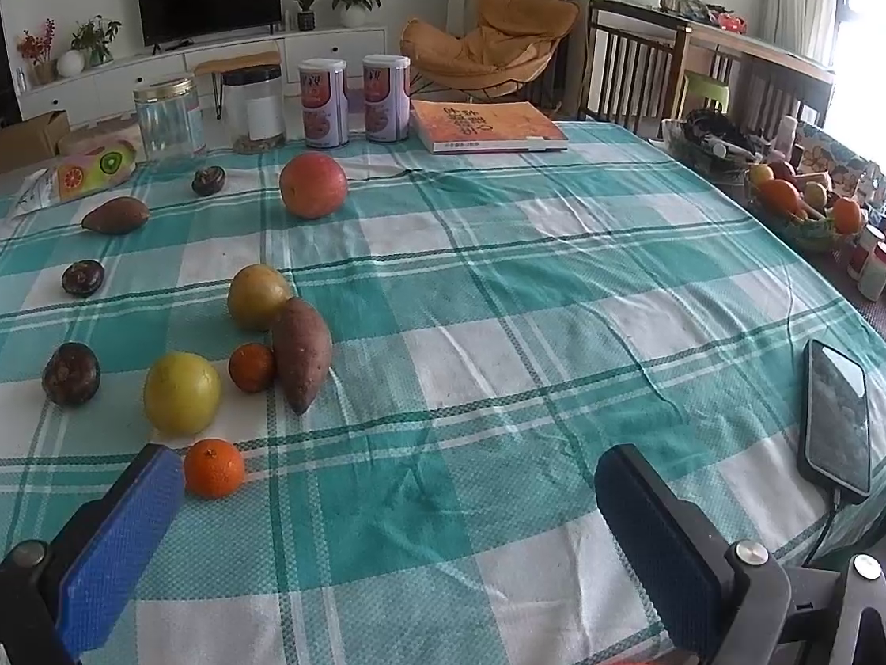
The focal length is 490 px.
Q: Which object is physically narrower, the dark mangosteen or the big orange seen at x=313, y=184?
A: dark mangosteen
Q: To drag the book across to the sweet potato, does it go up or down in the image?
A: down
Q: If the robot picked up the big orange seen at x=313, y=184 and set it down at the sweet potato, would the object move farther from the camera or closer to the camera?
A: closer
Q: The book doesn't move, so does the greenish fruit seen at x=259, y=298 have to travel farther from the camera or closer to the camera to get to it?
A: farther
